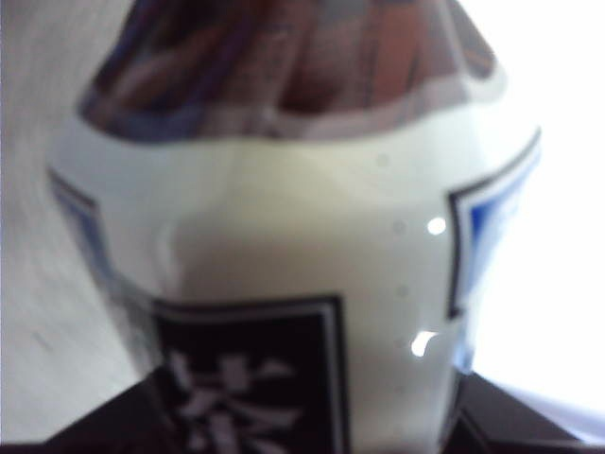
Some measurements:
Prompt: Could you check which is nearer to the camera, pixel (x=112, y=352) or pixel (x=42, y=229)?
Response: Pixel (x=42, y=229) is closer.

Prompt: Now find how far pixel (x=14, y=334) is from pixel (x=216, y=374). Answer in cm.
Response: Roughly 18.3 cm.

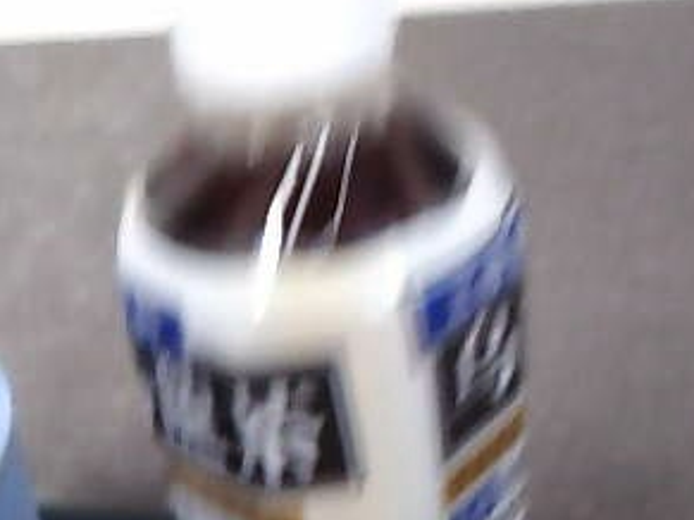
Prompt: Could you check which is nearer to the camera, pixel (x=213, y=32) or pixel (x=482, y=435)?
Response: Pixel (x=213, y=32) is closer.

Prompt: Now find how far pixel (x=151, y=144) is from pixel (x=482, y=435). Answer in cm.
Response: Roughly 38.9 cm.

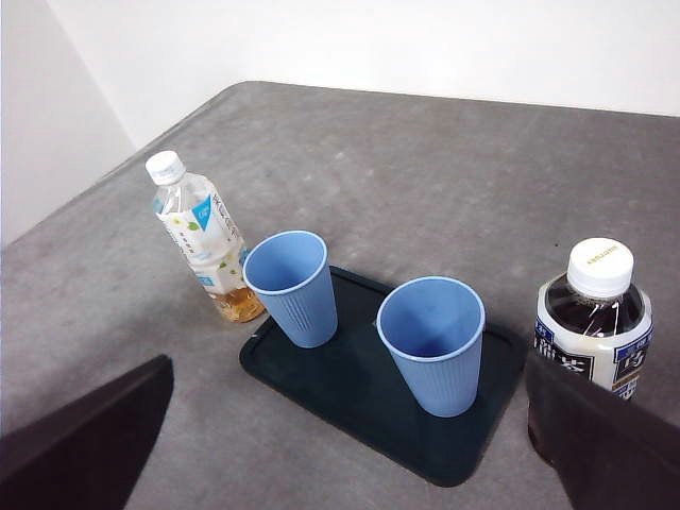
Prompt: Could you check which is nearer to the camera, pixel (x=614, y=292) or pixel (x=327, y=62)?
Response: Pixel (x=614, y=292) is closer.

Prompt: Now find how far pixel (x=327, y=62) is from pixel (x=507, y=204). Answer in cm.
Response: Roughly 44.4 cm.

